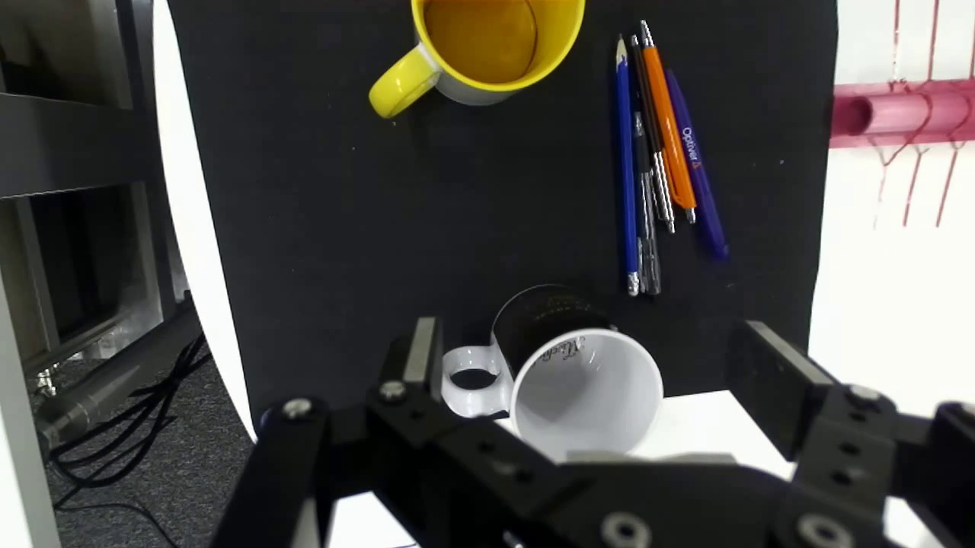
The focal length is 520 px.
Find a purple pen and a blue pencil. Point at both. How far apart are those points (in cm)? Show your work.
Purple pen: at (692, 151), depth ≈ 35.7 cm
Blue pencil: at (621, 46), depth ≈ 34.4 cm
Difference across the image ≈ 8.4 cm
Depth difference = 35.7 − 34.4 = 1.3 cm
Straight-line distance = √(difference across the image² + depth difference²) = √(8.4² + 1.3²) = 8.5 cm
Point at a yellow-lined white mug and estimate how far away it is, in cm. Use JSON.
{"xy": [421, 73], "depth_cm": 25.9}
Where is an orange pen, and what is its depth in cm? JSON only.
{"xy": [682, 192], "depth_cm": 36.5}
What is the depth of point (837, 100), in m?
0.372
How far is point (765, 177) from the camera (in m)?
0.379
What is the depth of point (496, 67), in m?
0.337
